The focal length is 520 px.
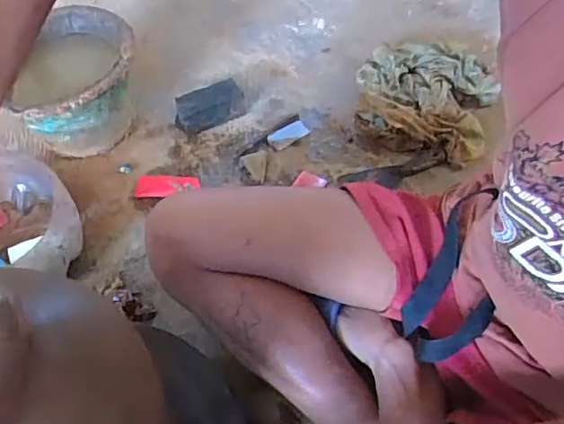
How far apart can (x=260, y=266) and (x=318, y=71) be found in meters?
0.531

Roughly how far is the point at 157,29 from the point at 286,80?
1.054 ft

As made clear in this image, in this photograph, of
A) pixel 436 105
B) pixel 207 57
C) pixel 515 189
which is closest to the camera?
pixel 515 189

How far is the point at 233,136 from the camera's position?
93.9 cm

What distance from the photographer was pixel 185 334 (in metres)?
0.717

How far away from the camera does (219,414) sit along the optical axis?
0.584 meters

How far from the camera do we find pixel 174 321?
729mm

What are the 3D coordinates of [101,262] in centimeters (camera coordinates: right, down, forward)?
(-27.8, 7.8, 80.1)

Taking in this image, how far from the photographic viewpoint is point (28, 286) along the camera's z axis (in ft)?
1.298

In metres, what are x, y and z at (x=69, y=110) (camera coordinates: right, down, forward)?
(-0.320, -0.152, 0.785)

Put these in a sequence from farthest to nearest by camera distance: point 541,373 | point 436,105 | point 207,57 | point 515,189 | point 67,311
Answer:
point 207,57 > point 436,105 > point 541,373 > point 67,311 > point 515,189

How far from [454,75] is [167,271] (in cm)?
60.4

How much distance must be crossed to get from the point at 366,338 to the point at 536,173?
0.348 m

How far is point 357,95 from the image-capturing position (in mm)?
962

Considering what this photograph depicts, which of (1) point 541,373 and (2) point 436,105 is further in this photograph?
(2) point 436,105

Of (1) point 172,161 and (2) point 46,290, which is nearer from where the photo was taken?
(2) point 46,290

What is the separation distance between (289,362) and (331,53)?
68.2 cm

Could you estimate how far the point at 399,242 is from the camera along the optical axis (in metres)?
0.585

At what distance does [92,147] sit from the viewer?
2.909ft

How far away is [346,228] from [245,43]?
60.7 cm

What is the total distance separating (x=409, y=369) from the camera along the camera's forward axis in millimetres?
548

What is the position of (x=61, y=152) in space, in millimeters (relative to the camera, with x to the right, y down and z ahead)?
(-382, -104, 903)
